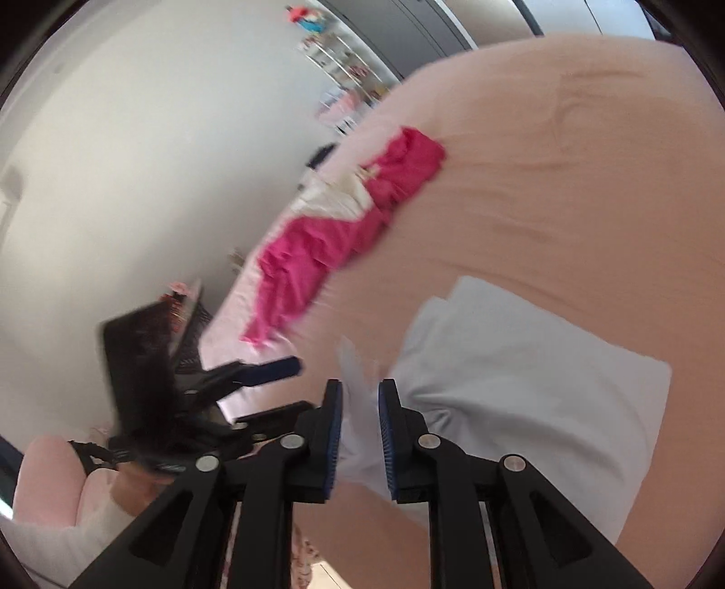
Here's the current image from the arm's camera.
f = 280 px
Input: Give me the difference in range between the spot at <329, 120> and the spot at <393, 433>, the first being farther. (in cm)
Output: 166.1 cm
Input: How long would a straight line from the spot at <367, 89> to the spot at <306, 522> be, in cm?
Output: 263.3 cm
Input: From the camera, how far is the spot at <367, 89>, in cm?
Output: 179.4 cm
